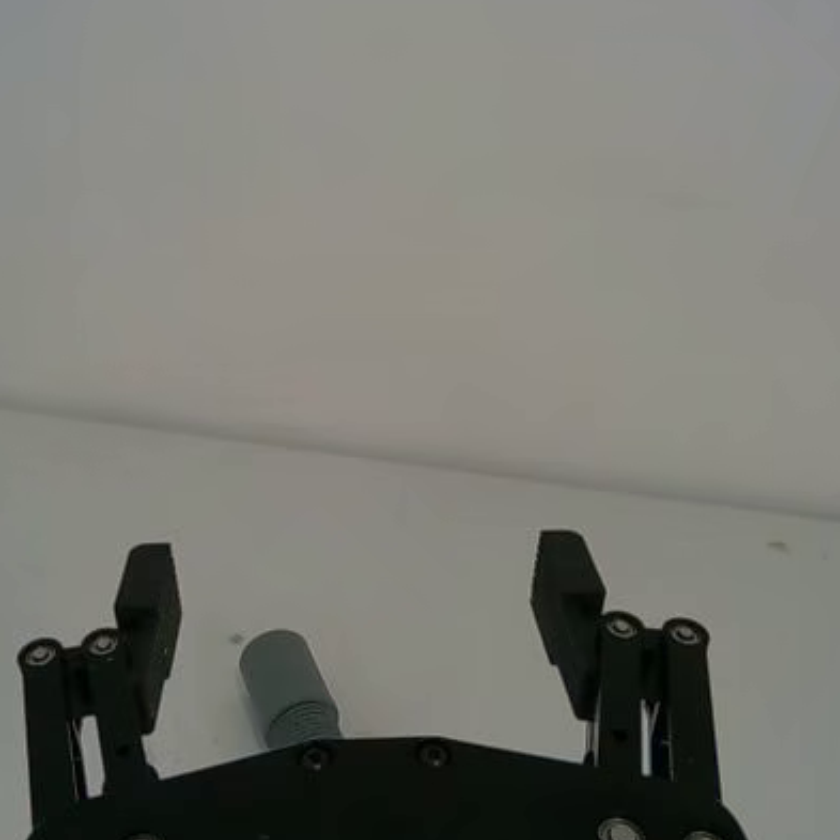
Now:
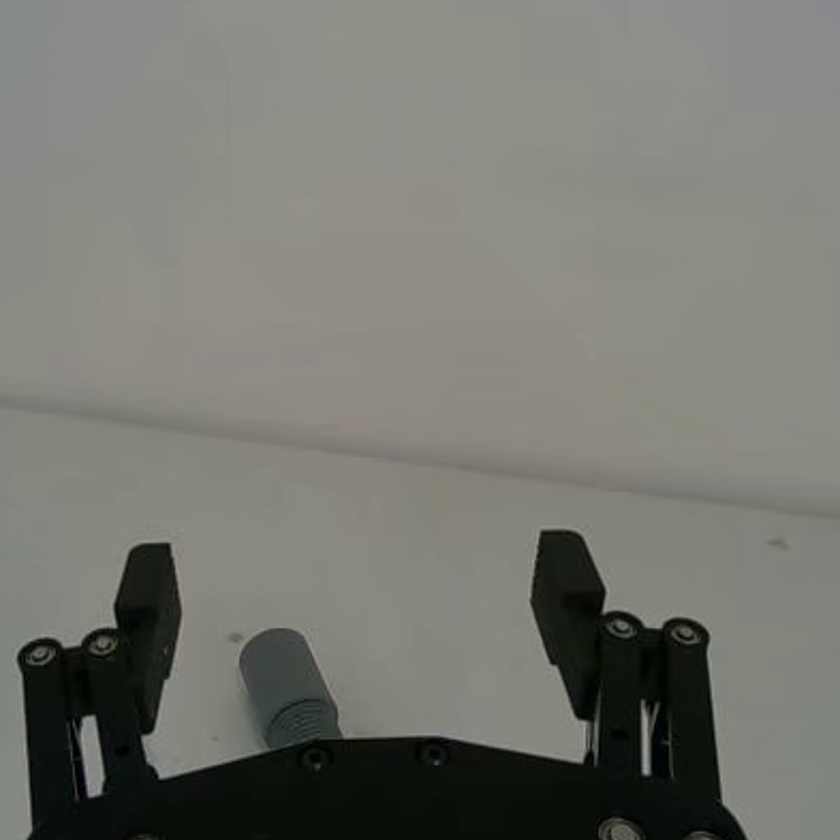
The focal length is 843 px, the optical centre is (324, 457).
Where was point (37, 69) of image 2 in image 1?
[38, 72]
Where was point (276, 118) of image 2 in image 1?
[276, 120]
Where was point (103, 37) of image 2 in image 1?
[104, 40]
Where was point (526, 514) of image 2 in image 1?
[526, 515]
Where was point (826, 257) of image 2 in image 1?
[825, 258]
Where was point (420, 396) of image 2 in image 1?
[420, 398]
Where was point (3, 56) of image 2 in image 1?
[4, 59]
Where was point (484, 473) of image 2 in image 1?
[484, 475]
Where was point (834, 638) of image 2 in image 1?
[835, 638]
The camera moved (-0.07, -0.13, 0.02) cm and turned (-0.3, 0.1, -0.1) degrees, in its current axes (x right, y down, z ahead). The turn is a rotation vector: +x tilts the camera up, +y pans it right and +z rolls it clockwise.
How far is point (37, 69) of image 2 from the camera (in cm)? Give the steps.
In image 1: (38, 72)
Lens distortion: small
Without the rotation = (38, 72) rotated by (0.3, -0.1, 0.1) degrees = (36, 66)
Parallax in y = 66 - 69 = -3 px, too small to triangulate
Depth by eye: about 37.0 cm
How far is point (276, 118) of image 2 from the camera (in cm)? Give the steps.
In image 1: (276, 120)
Lens distortion: small
Without the rotation = (276, 120) rotated by (0.3, -0.1, 0.1) degrees = (275, 115)
Parallax in y = 115 - 118 = -3 px, too small to triangulate
Depth by eye: about 35.5 cm
